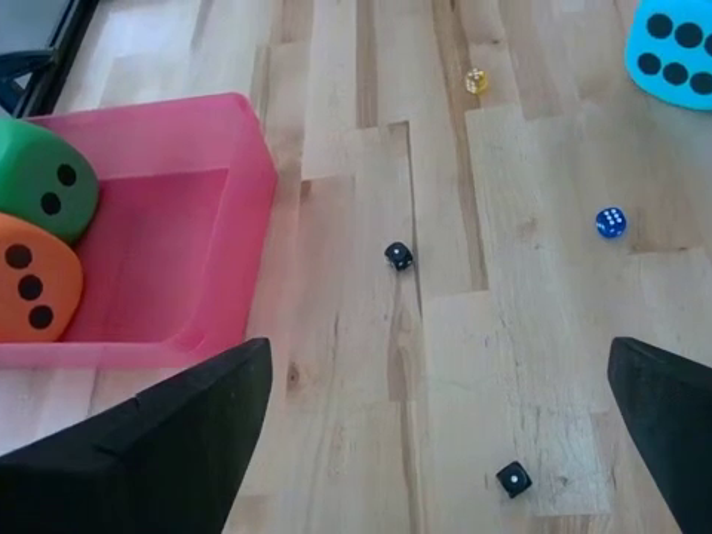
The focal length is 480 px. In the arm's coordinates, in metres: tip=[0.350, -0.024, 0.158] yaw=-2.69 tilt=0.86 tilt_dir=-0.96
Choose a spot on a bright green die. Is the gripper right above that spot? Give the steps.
Bright green die: pixel (2, 168)
Spot straight below the gripper: (480, 457)
Gap right in the picture ≈ -0.305 m
Gap up in the picture ≈ 0.183 m
Picture right, in the arm's axes = (cos(yaw), sin(yaw)) = (cos(-2.69), sin(-2.69)) = (-0.900, -0.436)
Picture up, in the arm's axes = (-sin(yaw), cos(yaw)) = (0.436, -0.900)
Move = gap right × picture right + gap up × picture up = -0.305 × (-0.900, -0.436) + 0.183 × (0.436, -0.900) = (0.354, -0.032) m
Goal = tip + move = (0.350, -0.024) + (0.354, -0.032) = (0.704, -0.056) m
Distance to move = √(0.354² + (-0.032)²) = 0.355 m
Lined up (within 0.02 m)? 0.355 ≥ 0.02, so no
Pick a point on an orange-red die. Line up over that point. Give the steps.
Orange-red die: pixel (2, 279)
Spot straight below the gripper: (480, 457)
Gap right in the picture ≈ -0.286 m
Gap up in the picture ≈ 0.104 m
Picture right, in the arm's axes = (cos(yaw), sin(yaw)) = (cos(-2.69), sin(-2.69)) = (-0.900, -0.436)
Picture up, in the arm's axes = (-sin(yaw), cos(yaw)) = (0.436, -0.900)
Move = gap right × picture right + gap up × picture up = -0.286 × (-0.900, -0.436) + 0.104 × (0.436, -0.900) = (0.303, 0.031) m
Goal = tip + move = (0.350, -0.024) + (0.303, 0.031) = (0.653, 0.007) m
Distance to move = √(0.303² + 0.031²) = 0.305 m
Lined up already (within 0.02 m)? 0.305 ≥ 0.02, so no
